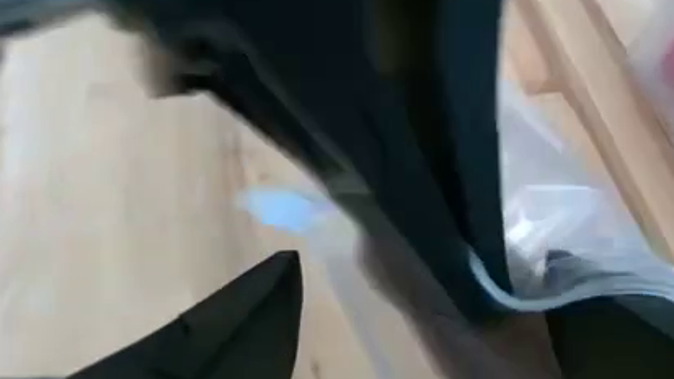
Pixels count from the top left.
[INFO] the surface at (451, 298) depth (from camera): 10.3 cm
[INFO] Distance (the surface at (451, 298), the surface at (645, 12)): 37.1 cm
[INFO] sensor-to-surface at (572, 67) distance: 34.6 cm
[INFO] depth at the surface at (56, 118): 31.2 cm
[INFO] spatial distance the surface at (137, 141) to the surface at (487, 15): 25.6 cm
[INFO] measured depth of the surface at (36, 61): 32.9 cm
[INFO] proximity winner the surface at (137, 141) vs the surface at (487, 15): The surface at (487, 15)
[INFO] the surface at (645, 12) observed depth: 37.2 cm
